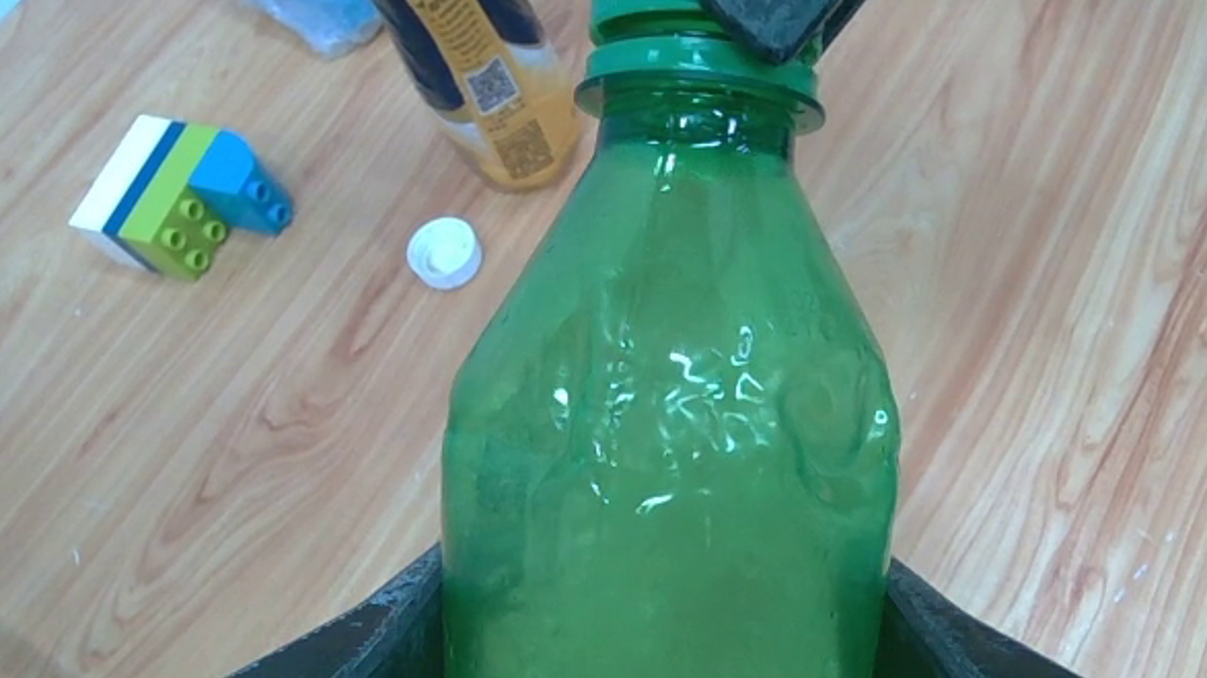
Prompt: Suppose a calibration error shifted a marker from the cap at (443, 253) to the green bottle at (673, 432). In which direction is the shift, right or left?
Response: right

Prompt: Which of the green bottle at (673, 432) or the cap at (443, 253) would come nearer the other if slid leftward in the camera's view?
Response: the green bottle

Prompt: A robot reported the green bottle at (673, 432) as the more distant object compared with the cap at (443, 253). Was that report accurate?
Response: no

